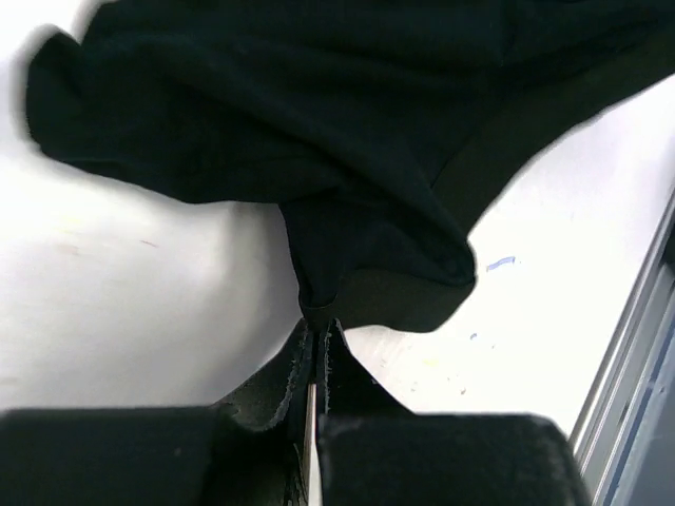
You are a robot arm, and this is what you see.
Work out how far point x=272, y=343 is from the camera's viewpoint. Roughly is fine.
I'd say 0.17 metres.
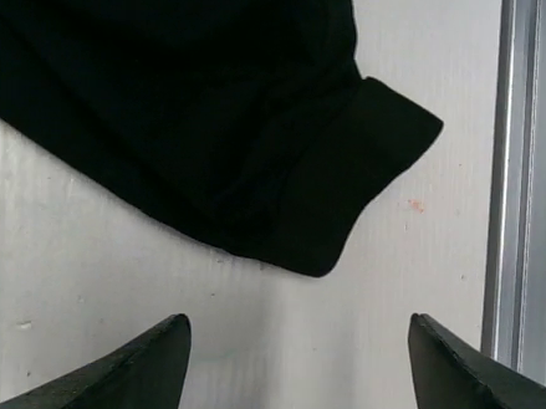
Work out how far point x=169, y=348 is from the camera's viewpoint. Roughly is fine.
I'd say 0.13 metres.
